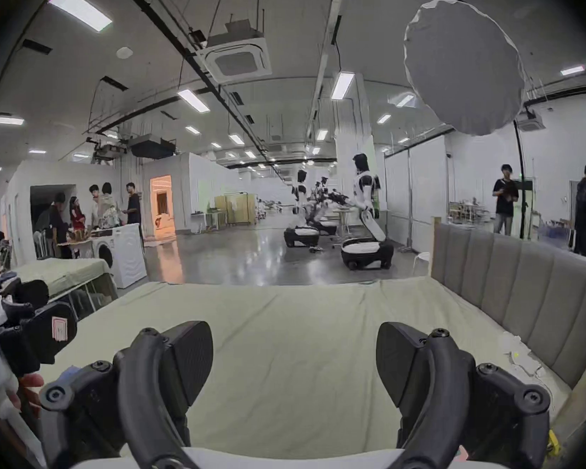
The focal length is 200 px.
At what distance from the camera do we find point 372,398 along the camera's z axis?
1.227ft

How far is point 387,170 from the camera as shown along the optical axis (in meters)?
3.84

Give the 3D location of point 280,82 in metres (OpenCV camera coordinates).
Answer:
(-0.446, -5.198, 5.561)

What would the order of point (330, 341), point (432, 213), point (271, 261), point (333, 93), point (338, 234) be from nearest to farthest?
point (330, 341) → point (432, 213) → point (271, 261) → point (333, 93) → point (338, 234)

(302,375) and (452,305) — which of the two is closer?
(302,375)

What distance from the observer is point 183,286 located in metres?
1.19

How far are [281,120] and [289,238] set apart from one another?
6.60 meters

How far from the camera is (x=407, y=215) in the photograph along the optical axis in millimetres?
3177

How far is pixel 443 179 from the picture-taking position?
82.01 inches

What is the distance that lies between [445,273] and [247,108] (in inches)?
345.29

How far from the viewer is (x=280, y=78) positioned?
17.439 feet

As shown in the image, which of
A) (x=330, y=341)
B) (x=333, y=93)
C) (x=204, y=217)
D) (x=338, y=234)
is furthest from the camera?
(x=204, y=217)

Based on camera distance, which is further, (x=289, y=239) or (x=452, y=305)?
(x=289, y=239)

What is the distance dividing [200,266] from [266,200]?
5168 mm

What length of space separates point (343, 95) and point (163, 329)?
203.32 inches

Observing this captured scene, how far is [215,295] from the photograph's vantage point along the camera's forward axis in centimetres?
105.6

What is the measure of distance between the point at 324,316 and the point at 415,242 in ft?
9.57

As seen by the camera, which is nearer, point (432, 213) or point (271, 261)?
point (432, 213)

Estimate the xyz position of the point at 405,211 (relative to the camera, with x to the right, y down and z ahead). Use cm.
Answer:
(203.3, -41.5, 324.3)

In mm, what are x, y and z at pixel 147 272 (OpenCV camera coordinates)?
(-2492, 643, 2812)

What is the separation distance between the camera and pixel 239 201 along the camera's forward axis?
7.82 m

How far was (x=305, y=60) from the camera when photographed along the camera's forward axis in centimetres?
437.8

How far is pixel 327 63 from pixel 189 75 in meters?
3.90
